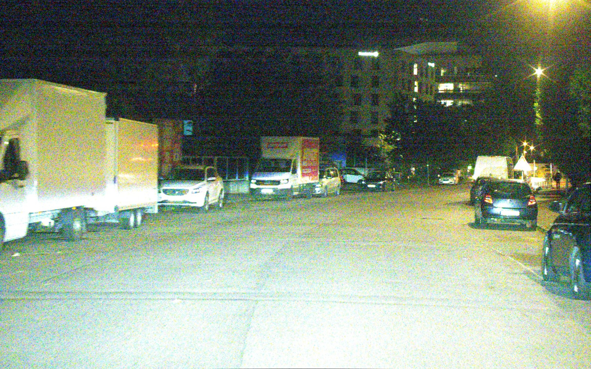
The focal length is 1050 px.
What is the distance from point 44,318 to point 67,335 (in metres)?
1.02

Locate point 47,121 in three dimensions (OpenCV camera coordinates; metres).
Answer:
(-4.52, -1.07, 19.39)

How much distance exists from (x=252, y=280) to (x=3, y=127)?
20.4ft

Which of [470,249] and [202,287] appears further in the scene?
[470,249]

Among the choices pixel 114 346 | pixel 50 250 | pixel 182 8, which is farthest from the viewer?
pixel 182 8

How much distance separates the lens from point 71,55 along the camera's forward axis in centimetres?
3509

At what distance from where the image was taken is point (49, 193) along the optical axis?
19.6 metres

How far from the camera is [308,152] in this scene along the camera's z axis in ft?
175

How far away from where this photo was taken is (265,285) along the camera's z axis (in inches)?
558

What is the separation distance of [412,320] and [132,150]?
15100 millimetres

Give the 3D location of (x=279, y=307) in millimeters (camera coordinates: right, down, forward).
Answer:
(-154, 1432, 12015)

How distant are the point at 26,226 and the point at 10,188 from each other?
3.10 ft

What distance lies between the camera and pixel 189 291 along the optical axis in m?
13.3

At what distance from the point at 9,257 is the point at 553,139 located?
151 ft

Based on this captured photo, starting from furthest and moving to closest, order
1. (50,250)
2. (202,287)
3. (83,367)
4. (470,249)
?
1. (470,249)
2. (50,250)
3. (202,287)
4. (83,367)

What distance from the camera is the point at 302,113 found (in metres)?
60.3

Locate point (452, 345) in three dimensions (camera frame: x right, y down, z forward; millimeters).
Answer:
(1445, 1491, 9610)

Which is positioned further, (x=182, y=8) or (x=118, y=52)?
(x=182, y=8)

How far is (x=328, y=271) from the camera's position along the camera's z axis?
16338mm

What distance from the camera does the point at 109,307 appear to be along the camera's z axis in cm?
1177

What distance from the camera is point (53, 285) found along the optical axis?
13.9 metres

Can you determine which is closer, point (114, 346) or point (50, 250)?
point (114, 346)

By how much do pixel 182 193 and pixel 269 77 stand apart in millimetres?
28979
